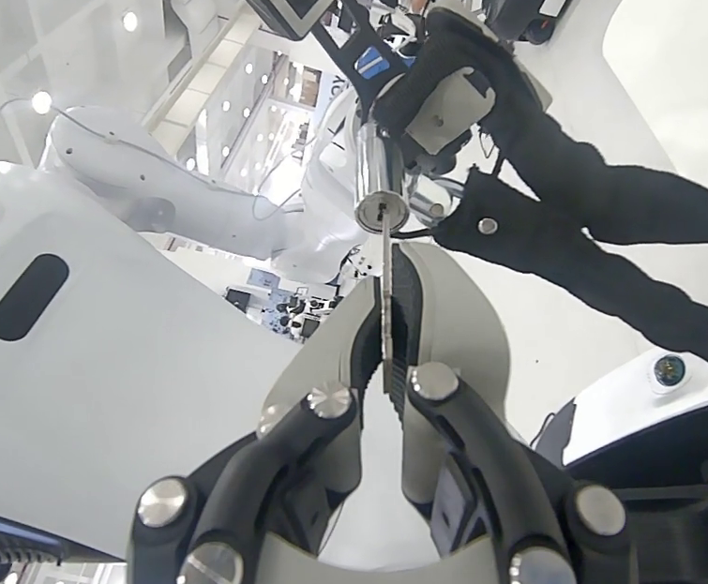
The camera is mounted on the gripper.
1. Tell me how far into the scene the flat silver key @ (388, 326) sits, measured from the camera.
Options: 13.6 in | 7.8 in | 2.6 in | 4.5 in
4.5 in
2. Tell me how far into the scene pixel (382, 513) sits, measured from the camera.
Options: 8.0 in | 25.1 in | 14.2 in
14.2 in
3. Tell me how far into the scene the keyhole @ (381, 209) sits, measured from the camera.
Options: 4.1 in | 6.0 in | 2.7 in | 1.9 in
6.0 in
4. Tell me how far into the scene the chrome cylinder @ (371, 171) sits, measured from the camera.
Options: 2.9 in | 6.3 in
6.3 in
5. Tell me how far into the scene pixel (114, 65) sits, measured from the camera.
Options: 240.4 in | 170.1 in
170.1 in
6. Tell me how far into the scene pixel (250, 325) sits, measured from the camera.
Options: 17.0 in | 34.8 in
17.0 in
